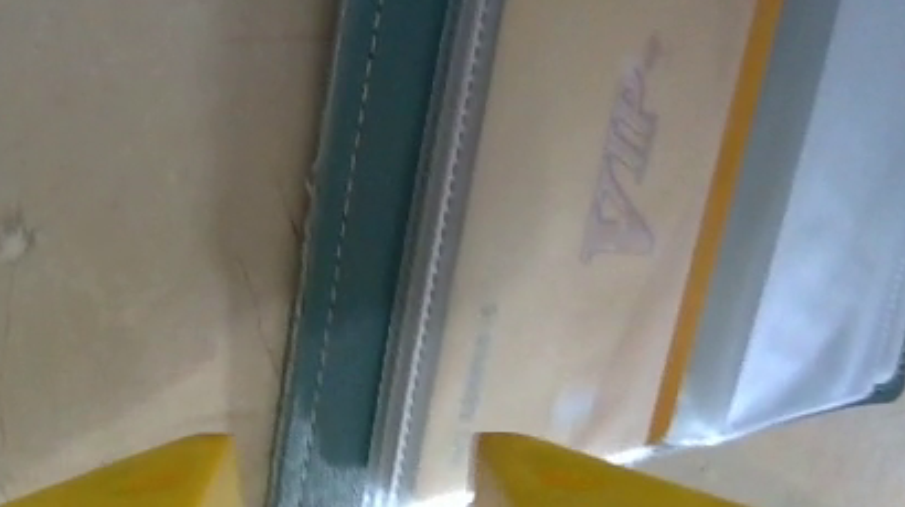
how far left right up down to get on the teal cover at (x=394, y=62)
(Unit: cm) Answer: The move is 0.5 centimetres to the right and 3.6 centimetres up.
